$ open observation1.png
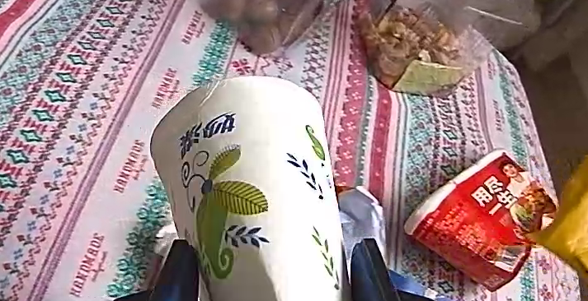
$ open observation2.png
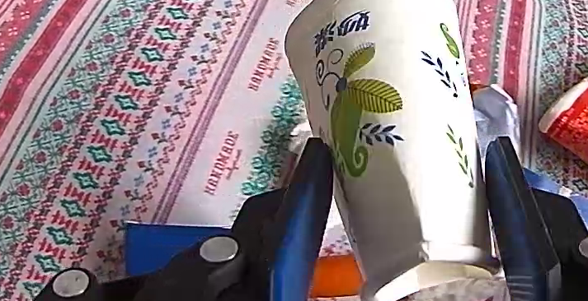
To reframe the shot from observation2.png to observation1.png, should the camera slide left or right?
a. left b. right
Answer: b
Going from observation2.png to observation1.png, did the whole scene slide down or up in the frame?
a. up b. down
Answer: b
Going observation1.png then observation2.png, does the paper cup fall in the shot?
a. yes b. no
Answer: b
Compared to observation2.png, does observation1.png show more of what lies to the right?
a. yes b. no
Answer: a
